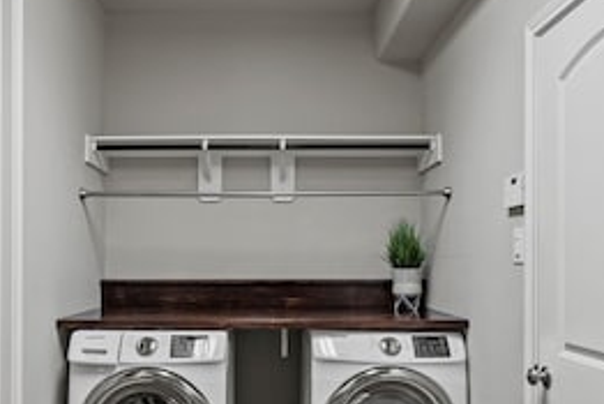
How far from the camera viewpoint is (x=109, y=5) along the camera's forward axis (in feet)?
11.7

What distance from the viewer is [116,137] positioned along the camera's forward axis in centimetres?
342

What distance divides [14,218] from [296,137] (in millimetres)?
1527

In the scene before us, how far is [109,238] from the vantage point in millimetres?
3550

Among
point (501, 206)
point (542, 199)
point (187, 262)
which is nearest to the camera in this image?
point (542, 199)

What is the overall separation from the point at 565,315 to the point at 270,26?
240 cm

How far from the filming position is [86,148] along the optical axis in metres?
3.19

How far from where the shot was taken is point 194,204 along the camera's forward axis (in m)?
3.59

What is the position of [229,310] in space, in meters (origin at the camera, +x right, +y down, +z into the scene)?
(-0.37, 0.55, 3.43)

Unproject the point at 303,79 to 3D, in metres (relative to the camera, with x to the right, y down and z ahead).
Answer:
(-0.01, -0.63, 3.74)

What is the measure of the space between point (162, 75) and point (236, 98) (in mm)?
404

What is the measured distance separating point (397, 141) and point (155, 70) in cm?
131

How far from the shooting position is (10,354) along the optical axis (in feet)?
7.10

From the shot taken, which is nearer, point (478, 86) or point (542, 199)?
point (542, 199)

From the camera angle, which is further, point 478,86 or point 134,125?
point 134,125

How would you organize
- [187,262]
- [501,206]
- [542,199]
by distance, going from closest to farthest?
[542,199]
[501,206]
[187,262]

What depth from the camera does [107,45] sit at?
3665mm

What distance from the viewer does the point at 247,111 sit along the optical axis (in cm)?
369

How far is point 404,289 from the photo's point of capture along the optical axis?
3175 mm

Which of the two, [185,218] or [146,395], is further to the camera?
[185,218]

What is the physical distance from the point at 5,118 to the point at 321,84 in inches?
73.8

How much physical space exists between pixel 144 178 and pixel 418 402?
1.80 meters

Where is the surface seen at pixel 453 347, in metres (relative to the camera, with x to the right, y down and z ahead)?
(0.58, 0.57, 2.69)
